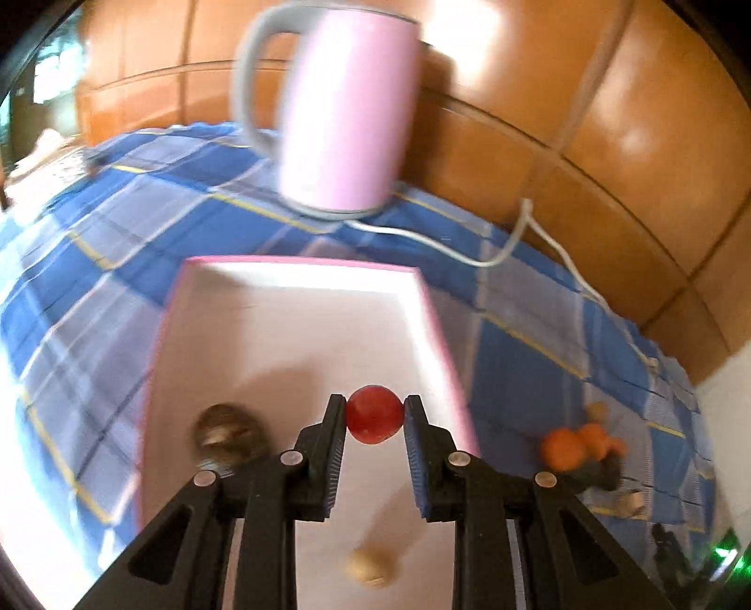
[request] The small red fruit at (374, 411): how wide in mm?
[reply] 23 mm.
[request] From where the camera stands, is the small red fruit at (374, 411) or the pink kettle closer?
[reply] The small red fruit.
